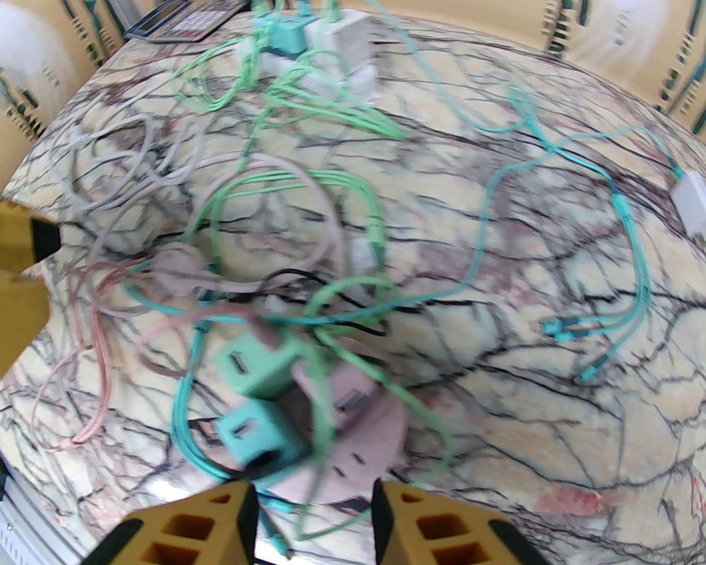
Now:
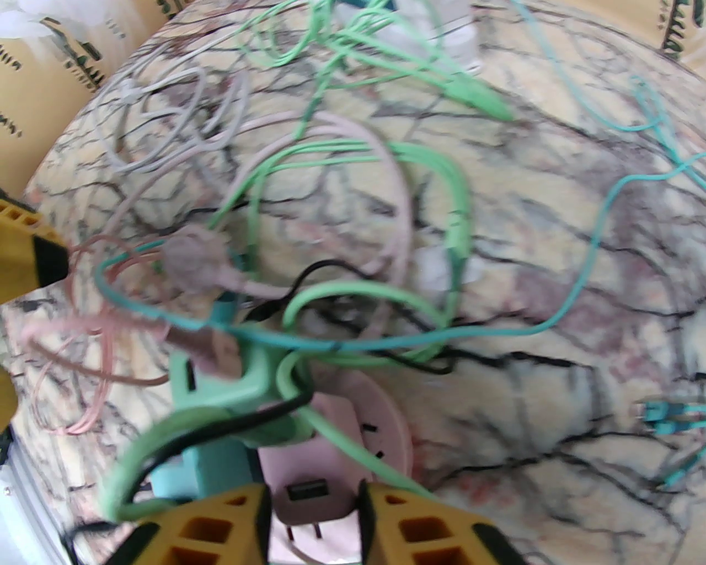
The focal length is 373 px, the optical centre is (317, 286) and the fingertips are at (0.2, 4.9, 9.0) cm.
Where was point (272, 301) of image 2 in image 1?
[245, 294]
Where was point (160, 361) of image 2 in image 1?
[151, 360]
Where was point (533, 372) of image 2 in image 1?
[443, 312]
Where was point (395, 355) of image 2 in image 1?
[356, 322]
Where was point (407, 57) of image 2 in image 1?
[321, 99]
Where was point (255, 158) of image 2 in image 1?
[208, 189]
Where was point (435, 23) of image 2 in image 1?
[342, 67]
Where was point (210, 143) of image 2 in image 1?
[168, 180]
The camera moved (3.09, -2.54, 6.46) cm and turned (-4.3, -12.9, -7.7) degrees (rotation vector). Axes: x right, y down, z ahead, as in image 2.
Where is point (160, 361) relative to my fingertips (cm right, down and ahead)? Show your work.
Match in image 1: (151, 360)
Lens distortion: small
Corrected for the turn = (151, 360) rotated by (4.3, 12.9, 7.7) degrees = (239, 311)
Disparity in x = 239 - 160 = 79 px
Pixels from centre = 239 - 317 = -78 px
Depth = (focal length * move right - pixels from centre * move ahead) / disparity = (373 * 3.09 - (-78) * 6.46) / 79 = (1152.57 - (-503.88)) / 79 = 1656.45 / 79 = 21.0 cm
Right of the camera ≈ -9.6 cm
Down from the camera ≈ 4.6 cm
From the fingertips = (right, down, depth) - fingertips = (-9.6, 4.6, 21.0) - (0.2, 4.9, 9.0) = (-9.8, -0.3, 12.0) cm
Between the fingers? no
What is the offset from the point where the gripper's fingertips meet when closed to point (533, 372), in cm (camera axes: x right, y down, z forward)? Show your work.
Match in image 1: (443, 312)
Lens distortion: too large to triangulate
Depth ≈ 14.8 cm
Right of the camera ≈ 10.1 cm
Down from the camera ≈ 4.1 cm
From the fingertips = (right, down, depth) - fingertips = (10.1, 4.1, 14.8) - (0.2, 4.9, 9.0) = (9.9, -0.8, 5.8) cm
Between the fingers? no
